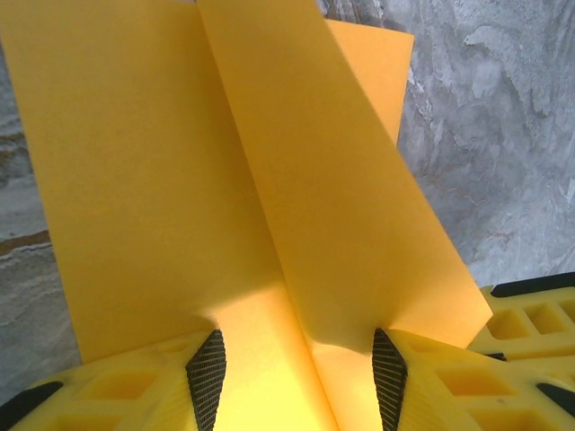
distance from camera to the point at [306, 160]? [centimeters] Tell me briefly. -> Close to 7.5 centimeters.
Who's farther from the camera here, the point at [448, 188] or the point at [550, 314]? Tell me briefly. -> The point at [448, 188].
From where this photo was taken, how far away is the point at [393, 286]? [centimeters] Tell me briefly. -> About 8.8 centimeters from the camera.
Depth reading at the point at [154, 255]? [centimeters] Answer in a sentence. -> It's 7.4 centimeters away.
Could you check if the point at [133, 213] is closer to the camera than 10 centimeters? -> yes
